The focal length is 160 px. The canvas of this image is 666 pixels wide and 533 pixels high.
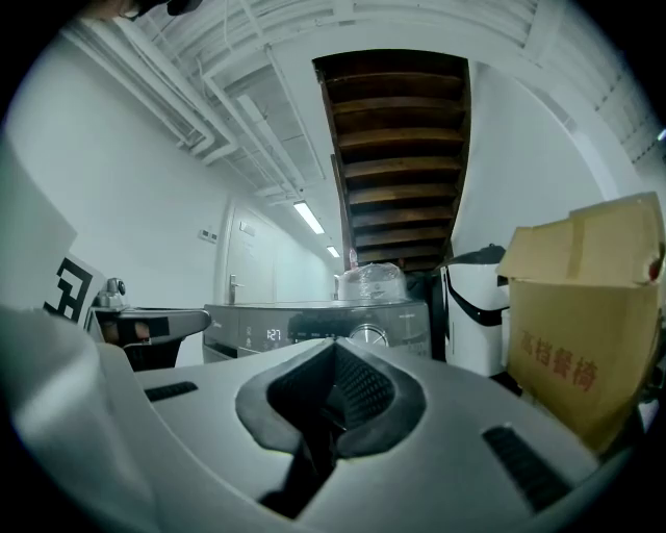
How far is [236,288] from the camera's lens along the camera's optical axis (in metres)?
1.65

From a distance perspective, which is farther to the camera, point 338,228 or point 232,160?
point 338,228

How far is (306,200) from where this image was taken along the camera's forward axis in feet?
8.52

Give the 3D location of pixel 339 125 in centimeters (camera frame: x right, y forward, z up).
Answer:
(4.7, 106.6, 117.2)

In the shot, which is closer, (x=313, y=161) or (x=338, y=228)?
(x=313, y=161)

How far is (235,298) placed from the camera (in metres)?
1.61

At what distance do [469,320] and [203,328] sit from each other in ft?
3.98

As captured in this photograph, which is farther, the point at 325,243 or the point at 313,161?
the point at 325,243

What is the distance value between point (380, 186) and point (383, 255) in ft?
2.89

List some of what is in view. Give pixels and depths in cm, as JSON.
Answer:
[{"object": "dark wooden staircase", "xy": [400, 145], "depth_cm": 111.9}]

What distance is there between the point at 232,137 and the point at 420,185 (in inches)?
73.28

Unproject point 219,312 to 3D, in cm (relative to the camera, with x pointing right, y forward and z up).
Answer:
(-30.3, 35.0, -12.7)

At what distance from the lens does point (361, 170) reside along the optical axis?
50.99 inches

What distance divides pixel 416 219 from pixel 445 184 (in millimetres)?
488

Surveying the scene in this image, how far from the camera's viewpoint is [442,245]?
1817 millimetres

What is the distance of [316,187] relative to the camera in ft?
7.55

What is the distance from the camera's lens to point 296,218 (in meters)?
3.19

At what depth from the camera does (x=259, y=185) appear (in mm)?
2039
